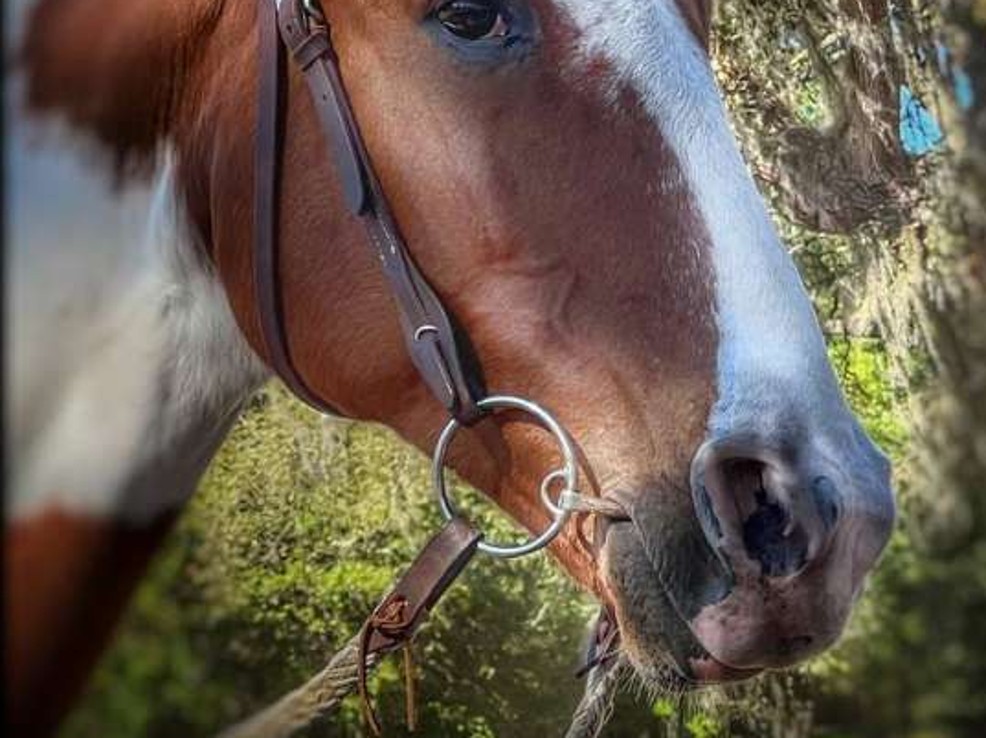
Please work out how wide the metal bit ring @ (559, 472) is. (in millimeters)
Answer: 80
